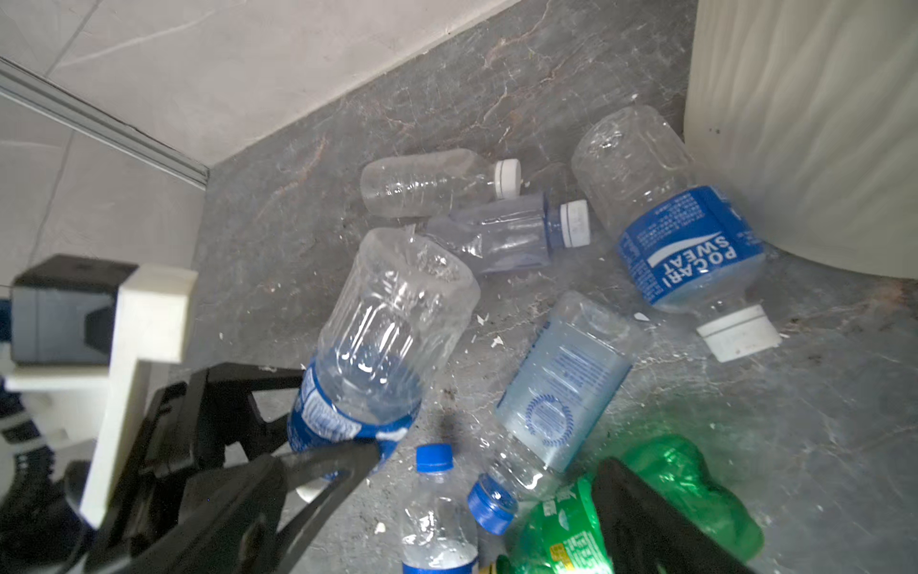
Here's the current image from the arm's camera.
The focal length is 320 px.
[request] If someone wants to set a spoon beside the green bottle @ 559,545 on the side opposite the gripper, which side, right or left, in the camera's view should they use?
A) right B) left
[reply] A
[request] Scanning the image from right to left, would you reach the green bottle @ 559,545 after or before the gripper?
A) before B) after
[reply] A
